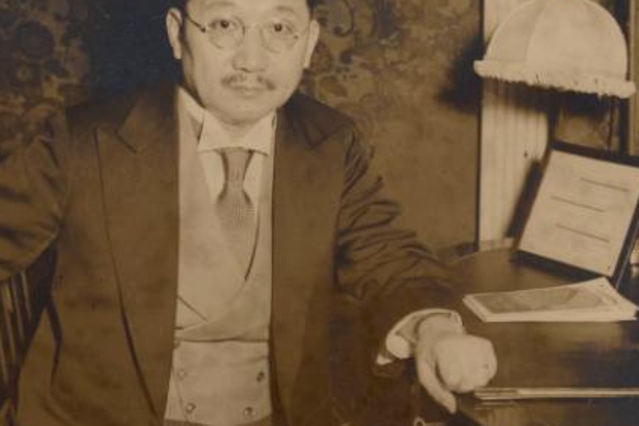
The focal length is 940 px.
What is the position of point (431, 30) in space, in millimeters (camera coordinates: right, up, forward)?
(245, 398, 2058)

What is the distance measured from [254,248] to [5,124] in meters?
0.82

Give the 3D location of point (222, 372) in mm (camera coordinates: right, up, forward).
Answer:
(-145, -239, 1418)

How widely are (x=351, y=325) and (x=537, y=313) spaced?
0.31 metres

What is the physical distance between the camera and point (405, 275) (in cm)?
146

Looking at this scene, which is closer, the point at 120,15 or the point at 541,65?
the point at 541,65

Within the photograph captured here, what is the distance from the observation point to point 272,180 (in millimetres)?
1455

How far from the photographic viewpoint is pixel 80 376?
1383 mm

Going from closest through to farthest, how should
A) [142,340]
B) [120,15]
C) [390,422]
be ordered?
1. [142,340]
2. [390,422]
3. [120,15]

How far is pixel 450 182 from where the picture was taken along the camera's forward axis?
84.4 inches

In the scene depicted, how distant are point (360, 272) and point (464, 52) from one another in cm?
78

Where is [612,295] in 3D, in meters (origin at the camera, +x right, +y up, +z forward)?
(0.49, -0.14, 1.54)

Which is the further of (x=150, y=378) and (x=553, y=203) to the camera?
(x=553, y=203)

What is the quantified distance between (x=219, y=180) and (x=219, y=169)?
0.05ft

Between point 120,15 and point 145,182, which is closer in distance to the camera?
point 145,182

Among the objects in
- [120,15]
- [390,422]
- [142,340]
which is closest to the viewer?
[142,340]

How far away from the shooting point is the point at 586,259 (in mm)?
1681

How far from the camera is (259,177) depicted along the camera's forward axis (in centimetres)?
146

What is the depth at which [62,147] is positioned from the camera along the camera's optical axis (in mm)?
1344

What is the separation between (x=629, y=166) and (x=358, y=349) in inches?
23.2

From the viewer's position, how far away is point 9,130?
2.00m

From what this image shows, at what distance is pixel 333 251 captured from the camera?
4.85ft

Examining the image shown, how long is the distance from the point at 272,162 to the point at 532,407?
0.55 m
